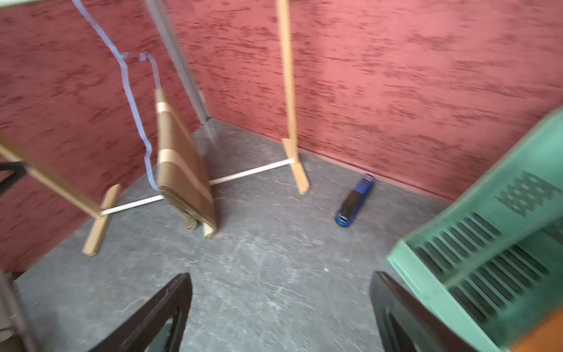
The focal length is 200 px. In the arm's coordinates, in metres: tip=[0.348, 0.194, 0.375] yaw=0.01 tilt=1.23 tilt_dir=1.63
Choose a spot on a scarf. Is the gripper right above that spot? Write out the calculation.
Scarf: at (179, 164)
Going straight down, the gripper lands at: (302, 351)
Error right in the image ~ -0.230 m
Error up in the image ~ 0.266 m
Image right, in the arm's axes = (cos(yaw), sin(yaw)) = (cos(0.01), sin(0.01)) = (1.000, 0.010)
Image up, in the arm's axes = (-sin(yaw), cos(yaw)) = (-0.010, 1.000)
Move = error right * image right + error up * image up = -0.230 * (1.000, 0.010) + 0.266 * (-0.010, 1.000) = (-0.233, 0.264) m
New position = tip + move = (0.348, 0.194) + (-0.233, 0.264) = (0.115, 0.458) m
Distance to move = sqrt((-0.233)**2 + 0.264**2) = 0.352 m
Lined up (within 0.02 m)? 0.352 >= 0.02, so no
